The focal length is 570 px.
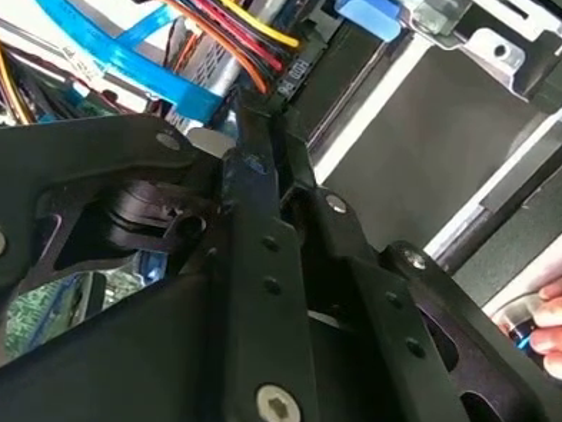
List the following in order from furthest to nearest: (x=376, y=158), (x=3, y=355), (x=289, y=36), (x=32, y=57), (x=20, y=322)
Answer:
(x=20, y=322) > (x=32, y=57) > (x=376, y=158) > (x=289, y=36) > (x=3, y=355)

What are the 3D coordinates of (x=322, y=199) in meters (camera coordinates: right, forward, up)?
(0.009, 0.127, 0.003)

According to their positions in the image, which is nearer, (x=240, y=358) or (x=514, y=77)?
(x=240, y=358)

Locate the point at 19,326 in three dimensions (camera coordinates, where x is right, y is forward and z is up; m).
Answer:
(-0.180, 0.380, -0.080)

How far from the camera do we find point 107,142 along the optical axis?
3.82 inches

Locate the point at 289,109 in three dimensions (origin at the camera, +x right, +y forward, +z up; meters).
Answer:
(0.002, 0.155, 0.028)

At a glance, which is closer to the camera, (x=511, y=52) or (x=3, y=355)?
(x=3, y=355)

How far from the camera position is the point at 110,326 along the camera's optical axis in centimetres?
7.1

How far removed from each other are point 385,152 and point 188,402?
0.683 ft

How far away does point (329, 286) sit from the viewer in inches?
4.28

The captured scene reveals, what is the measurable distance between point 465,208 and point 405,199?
0.058 m

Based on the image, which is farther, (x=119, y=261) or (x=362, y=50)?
(x=362, y=50)

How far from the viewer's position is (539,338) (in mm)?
419

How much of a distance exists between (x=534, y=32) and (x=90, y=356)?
12.9 centimetres

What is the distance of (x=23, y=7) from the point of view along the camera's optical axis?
27.5 cm

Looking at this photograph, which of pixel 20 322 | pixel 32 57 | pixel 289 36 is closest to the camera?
pixel 289 36

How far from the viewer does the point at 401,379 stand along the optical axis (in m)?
0.079

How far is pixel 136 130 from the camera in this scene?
10.5cm

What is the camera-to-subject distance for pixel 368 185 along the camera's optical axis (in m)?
0.262

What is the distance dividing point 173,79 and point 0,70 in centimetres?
12.0

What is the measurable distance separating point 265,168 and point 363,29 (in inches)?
2.25

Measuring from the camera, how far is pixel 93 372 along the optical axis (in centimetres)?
6.4

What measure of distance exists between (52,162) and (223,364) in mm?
42
